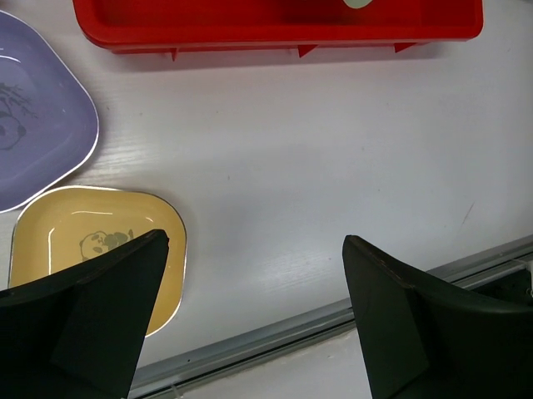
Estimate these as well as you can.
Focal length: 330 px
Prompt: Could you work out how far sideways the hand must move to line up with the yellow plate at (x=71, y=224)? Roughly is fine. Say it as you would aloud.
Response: eighteen centimetres left

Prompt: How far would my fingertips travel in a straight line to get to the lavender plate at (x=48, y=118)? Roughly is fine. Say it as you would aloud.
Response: twenty-six centimetres

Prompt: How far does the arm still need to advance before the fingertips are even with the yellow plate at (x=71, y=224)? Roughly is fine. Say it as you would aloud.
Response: nine centimetres

